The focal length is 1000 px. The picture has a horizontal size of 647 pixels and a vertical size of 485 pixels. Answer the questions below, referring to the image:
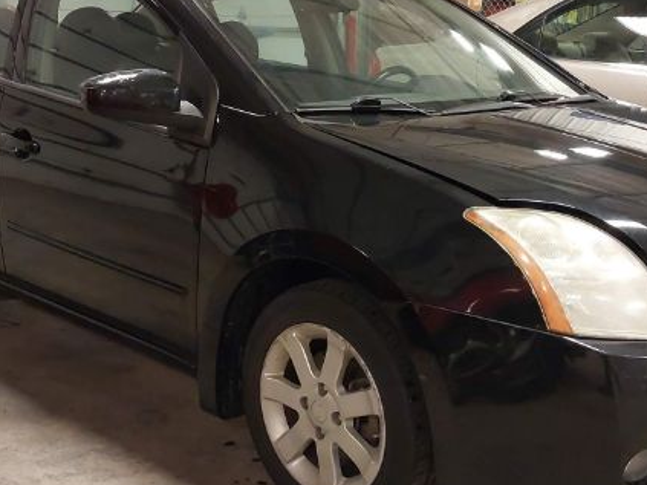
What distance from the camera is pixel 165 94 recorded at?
247 centimetres

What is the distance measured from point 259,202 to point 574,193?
28.5 inches

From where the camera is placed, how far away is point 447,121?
2.54 metres

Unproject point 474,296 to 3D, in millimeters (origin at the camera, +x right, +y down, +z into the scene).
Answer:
(300, 106, 1975)

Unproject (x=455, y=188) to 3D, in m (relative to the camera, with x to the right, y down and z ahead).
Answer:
(0.28, -0.11, 2.09)

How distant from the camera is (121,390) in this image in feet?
10.7

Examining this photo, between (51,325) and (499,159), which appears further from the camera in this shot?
(51,325)

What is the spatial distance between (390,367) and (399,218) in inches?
12.4

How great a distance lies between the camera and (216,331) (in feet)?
8.14

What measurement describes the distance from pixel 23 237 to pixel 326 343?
124cm

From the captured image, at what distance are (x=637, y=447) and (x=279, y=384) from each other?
852mm

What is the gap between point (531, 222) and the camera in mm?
2027

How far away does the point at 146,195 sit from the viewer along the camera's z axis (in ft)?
8.63

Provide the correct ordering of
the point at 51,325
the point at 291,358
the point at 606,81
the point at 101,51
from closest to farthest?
the point at 291,358 → the point at 101,51 → the point at 51,325 → the point at 606,81

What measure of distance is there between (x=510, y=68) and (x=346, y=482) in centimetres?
150

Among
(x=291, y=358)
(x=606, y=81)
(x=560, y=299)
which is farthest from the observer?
(x=606, y=81)

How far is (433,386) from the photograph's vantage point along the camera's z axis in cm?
204

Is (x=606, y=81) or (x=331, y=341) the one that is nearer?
(x=331, y=341)

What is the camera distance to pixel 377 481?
7.23 ft

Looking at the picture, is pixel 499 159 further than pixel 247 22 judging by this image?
No

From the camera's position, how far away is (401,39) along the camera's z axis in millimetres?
3055

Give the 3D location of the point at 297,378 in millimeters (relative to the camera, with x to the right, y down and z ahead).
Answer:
(-61, 324, 2389)
